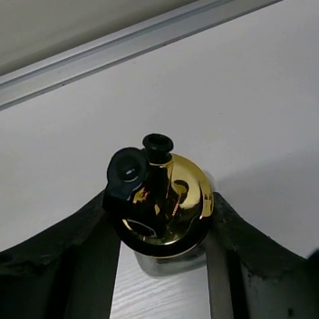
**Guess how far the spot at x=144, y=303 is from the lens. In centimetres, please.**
35.8 cm

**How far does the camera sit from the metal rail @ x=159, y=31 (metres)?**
0.439 m

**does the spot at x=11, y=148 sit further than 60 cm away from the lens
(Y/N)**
N

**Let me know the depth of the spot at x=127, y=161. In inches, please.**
4.6 in

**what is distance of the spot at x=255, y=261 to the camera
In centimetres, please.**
7.3 cm

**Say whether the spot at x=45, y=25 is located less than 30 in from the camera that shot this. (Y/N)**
Y

